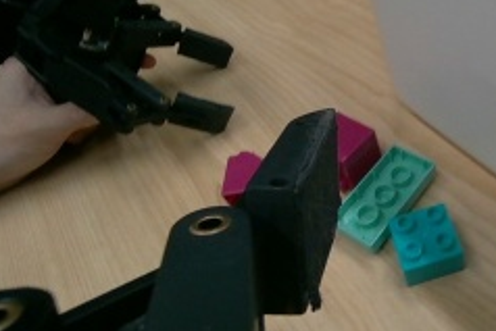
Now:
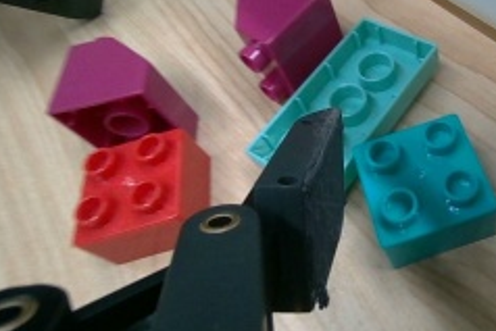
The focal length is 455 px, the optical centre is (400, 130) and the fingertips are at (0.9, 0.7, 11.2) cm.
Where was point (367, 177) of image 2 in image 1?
[396, 235]
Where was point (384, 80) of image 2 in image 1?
[405, 181]
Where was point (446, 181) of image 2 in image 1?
[436, 238]
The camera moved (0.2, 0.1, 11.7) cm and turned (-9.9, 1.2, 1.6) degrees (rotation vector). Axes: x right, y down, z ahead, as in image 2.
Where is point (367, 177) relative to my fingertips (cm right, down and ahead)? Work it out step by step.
Same point in image 1: (396, 235)
Lens distortion: small
With the camera's turn undone = (396, 235) rotated by (9.9, -1.2, -1.6) degrees = (388, 155)
Parallax in y = 155 − 177 = -22 px
Pixels from centre = 155 − 130 = 25 px
Depth = (focal length × move down − pixels from centre × move ahead) ÷ parallax = (455 × 0.1 − 25 × 11.7) ÷ (-22) = (45.5 − 292.5) ÷ (-22) = -247 ÷ (-22) = 11.2 cm
Right of the camera = (x − centre x) × depth ÷ focal length = (367 − 400) × 11.2 ÷ 455 = -0.8 cm
Down from the camera = (y − centre y) × depth ÷ focal length = (177 − 130) × 11.2 ÷ 455 = 1.2 cm
From the fingertips = (right, down, depth) − fingertips = (-0.8, 1.2, 11.2) − (0.9, 0.7, 11.2) = (-1.7, 0.5, 0.0) cm
Would the fingertips close on that exact spot? yes
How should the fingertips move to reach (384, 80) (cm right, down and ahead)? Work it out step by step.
Same point in image 1: (405, 181)
Lens distortion: small, but there's too little parallax to triangulate reliably
Depth ≈ 14.9 cm
Right of the camera = (x − centre x) × depth ÷ focal length = (384 − 400) × 14.9 ÷ 455 = -0.5 cm
Down from the camera = (y − centre y) × depth ÷ focal length = (80 − 130) × 14.9 ÷ 455 = -1.6 cm
From the fingertips = (right, down, depth) − fingertips = (-0.5, -1.6, 14.9) − (0.9, 0.7, 11.2) = (-1.4, -2.3, 3.7) cm
Would the fingertips close on that exact spot? no
